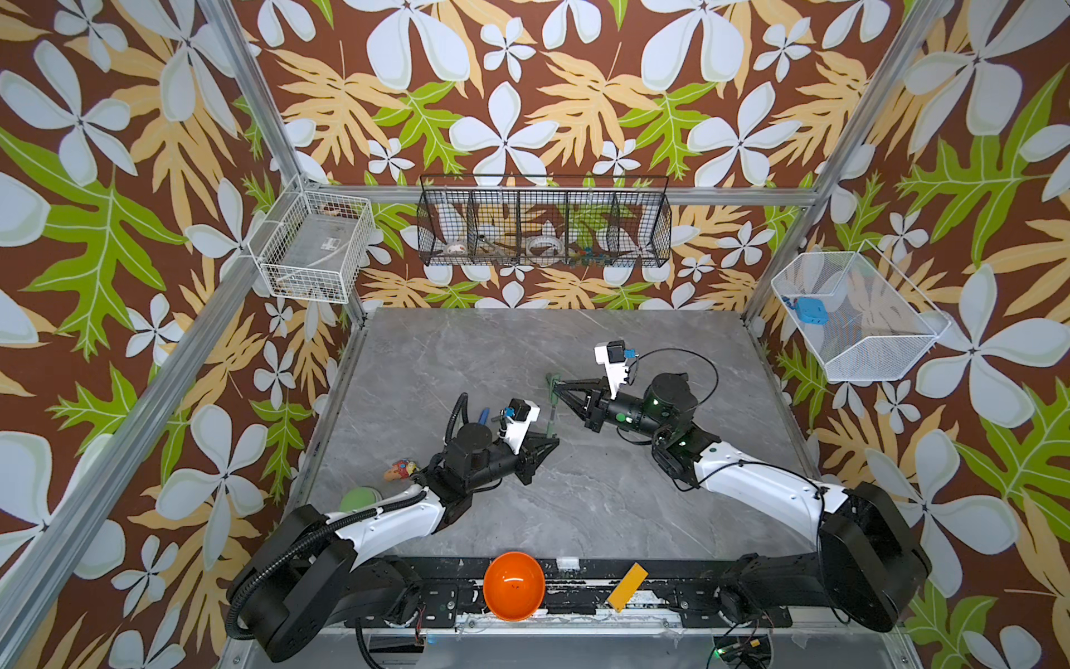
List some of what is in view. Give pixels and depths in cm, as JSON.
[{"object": "dark green pen", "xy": [547, 435], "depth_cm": 77.4}, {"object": "black wire basket", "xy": [491, 221], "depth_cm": 101.4}, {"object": "blue object in basket", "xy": [809, 310], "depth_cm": 87.2}, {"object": "black base rail", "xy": [456, 593], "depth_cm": 76.6}, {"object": "orange bowl", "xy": [514, 583], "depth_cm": 77.0}, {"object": "yellow block", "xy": [625, 592], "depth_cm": 76.8}]
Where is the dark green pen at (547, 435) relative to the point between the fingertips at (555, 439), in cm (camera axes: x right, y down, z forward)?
-1.7, -1.3, -2.3
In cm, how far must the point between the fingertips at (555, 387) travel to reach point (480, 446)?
17.5
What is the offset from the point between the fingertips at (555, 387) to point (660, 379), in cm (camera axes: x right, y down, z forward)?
15.4, -1.9, -10.9
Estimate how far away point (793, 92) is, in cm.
80.2
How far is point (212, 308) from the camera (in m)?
0.67
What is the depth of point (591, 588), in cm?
78.0
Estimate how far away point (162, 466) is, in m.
0.59
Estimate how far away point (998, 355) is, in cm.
57.9
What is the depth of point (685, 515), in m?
0.86
